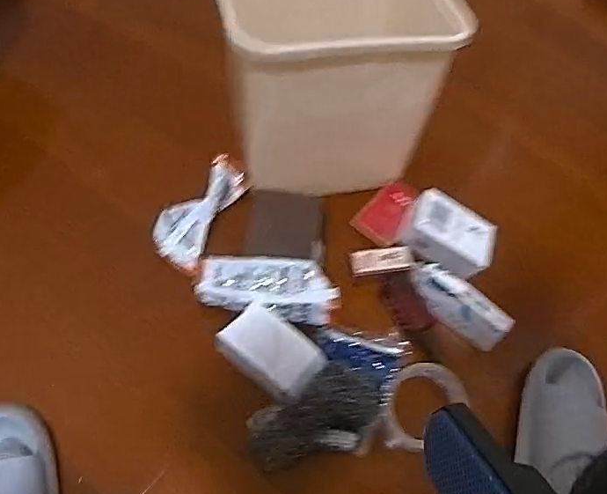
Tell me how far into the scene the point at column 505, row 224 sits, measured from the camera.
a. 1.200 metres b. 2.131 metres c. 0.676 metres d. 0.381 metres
c.
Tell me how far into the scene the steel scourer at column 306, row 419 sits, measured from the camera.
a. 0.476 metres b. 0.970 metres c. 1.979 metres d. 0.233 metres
a.
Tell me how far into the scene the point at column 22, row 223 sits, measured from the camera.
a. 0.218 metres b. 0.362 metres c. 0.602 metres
c.
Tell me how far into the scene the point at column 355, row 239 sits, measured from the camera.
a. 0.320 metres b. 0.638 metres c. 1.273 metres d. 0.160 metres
b.
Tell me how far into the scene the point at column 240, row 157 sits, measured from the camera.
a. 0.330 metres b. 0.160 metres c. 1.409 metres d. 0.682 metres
d.
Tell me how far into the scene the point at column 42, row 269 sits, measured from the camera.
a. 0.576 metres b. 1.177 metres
a.
